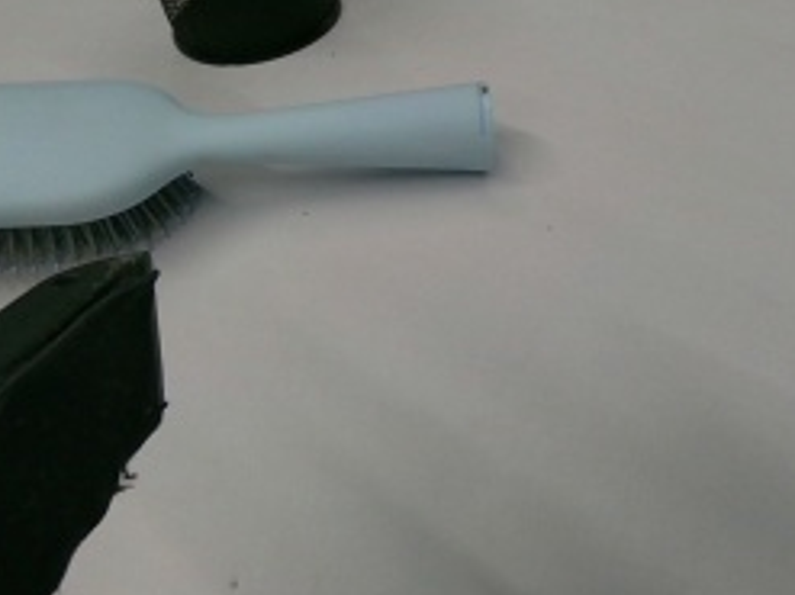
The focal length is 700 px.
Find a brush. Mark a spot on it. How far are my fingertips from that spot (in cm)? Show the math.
Where the fingertips would meet: pixel (485, 262), depth: about 11.2 cm
Brush: pixel (69, 152), depth: about 22.2 cm
Ahead = object depth - fingertip depth = 22.2 - 11.2 = 11.0 cm
Right of the fingertips: about -12.4 cm
Down from the fingertips: about -2.8 cm
Straight-line distance = sqrt(ahead^2 + right^2 + down^2) = sqrt(11.0^2 + (-12.4)^2 + (-2.8)^2) = 16.8 cm
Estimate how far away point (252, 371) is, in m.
0.203
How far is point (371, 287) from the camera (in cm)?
21.9
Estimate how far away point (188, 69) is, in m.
0.323
